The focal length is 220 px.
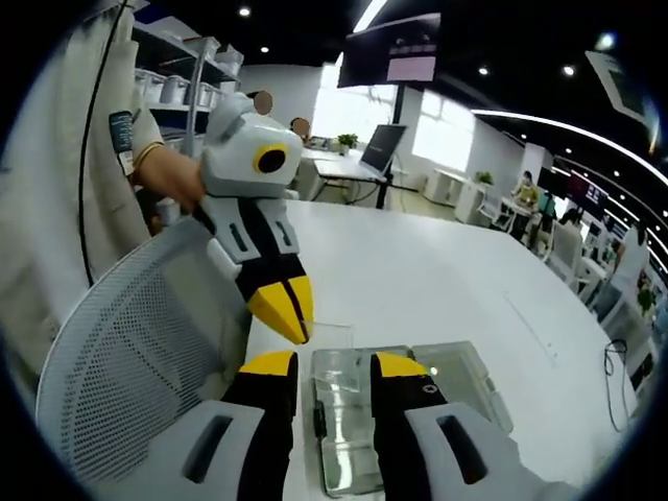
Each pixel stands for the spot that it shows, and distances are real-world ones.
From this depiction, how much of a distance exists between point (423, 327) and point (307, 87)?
4890mm

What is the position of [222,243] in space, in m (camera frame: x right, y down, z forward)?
(-0.076, -0.007, 0.136)

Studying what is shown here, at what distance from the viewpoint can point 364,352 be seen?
225 millimetres

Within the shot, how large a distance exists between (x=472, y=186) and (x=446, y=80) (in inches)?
100.04

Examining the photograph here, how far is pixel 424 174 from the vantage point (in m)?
4.532

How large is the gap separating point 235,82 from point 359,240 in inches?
137.55

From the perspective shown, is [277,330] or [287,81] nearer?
[277,330]

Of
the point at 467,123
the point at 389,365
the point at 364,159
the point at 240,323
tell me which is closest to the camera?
the point at 389,365

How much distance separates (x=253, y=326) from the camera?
0.921ft

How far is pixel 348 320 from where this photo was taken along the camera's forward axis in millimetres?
319

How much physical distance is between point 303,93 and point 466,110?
12.600ft

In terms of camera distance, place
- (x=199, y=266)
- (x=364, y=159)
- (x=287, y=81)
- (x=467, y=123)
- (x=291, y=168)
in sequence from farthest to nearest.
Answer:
1. (x=467, y=123)
2. (x=287, y=81)
3. (x=364, y=159)
4. (x=199, y=266)
5. (x=291, y=168)

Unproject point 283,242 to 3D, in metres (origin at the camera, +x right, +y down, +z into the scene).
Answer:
(-0.042, -0.010, 0.176)

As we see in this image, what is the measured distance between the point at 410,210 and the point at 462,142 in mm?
2797

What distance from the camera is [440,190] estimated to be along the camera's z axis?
407.3 centimetres

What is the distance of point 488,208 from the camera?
9.111 ft

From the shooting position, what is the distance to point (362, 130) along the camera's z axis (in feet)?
13.308

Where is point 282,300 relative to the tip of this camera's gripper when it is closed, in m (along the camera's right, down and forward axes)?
(-0.039, -0.031, 0.018)

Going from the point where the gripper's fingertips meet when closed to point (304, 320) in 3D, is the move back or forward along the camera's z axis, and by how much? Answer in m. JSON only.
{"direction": "forward", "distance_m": 0.022}

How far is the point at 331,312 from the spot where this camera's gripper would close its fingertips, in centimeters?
20.7

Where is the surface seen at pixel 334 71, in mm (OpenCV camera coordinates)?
(-5, -3825, 3436)

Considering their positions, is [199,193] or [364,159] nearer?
[199,193]

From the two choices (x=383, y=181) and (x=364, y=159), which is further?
(x=364, y=159)

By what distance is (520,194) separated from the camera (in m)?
2.868

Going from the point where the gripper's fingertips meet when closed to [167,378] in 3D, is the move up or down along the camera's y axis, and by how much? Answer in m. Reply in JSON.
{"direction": "down", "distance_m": 0.064}

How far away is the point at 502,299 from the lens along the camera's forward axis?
41.5 cm

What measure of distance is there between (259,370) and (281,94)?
197.00 inches
